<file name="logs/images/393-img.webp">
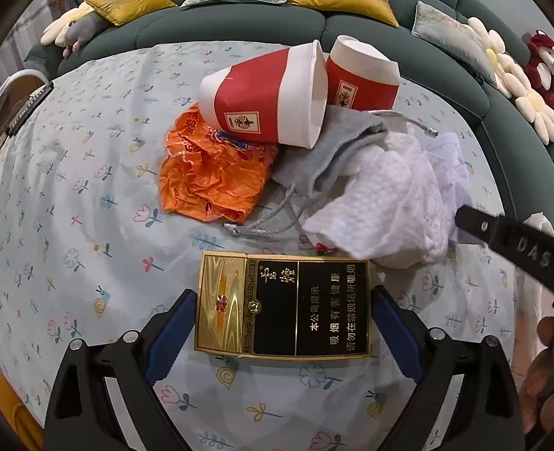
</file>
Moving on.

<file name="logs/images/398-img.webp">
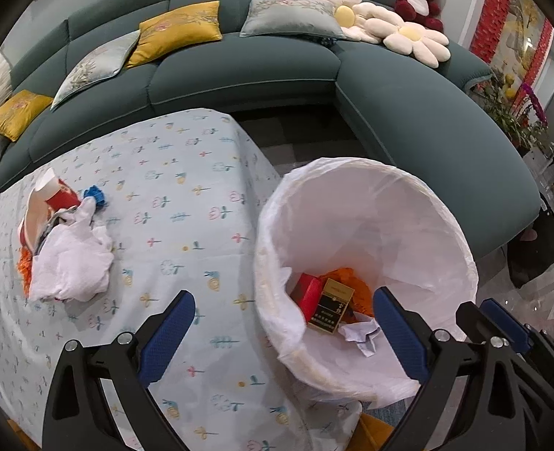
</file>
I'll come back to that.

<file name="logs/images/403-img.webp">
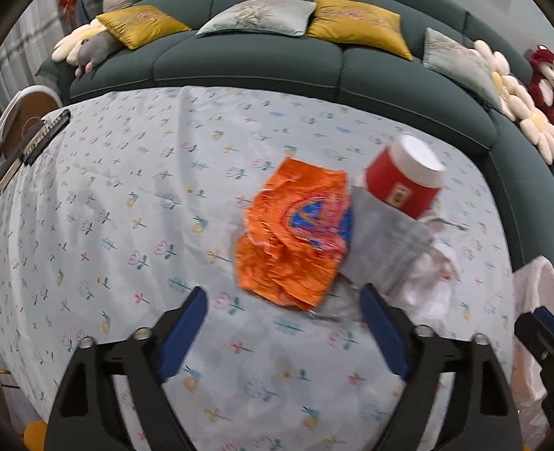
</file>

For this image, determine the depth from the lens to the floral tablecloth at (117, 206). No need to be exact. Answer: 21 centimeters
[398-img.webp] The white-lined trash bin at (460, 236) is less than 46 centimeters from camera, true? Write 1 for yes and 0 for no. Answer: 1
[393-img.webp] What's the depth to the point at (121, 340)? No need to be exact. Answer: 6 centimeters
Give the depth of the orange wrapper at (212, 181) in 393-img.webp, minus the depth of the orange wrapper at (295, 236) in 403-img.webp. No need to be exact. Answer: -3 centimeters
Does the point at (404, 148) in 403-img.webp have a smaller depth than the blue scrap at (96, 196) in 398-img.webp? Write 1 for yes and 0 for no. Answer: 1
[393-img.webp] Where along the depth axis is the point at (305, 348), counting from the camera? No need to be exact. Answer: 10 centimeters
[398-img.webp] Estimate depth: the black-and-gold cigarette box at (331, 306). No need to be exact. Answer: 38 centimeters
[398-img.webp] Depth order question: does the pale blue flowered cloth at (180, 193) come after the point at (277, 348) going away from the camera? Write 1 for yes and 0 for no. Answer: 1
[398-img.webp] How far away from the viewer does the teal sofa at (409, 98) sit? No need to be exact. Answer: 48 centimeters
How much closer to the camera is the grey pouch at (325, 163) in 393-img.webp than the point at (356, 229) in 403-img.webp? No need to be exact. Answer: 7 centimeters
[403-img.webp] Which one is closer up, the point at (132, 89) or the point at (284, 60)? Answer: the point at (284, 60)
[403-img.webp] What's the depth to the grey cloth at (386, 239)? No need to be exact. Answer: 15 centimeters
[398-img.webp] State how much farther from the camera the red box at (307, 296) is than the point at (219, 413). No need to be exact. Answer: 23 centimeters
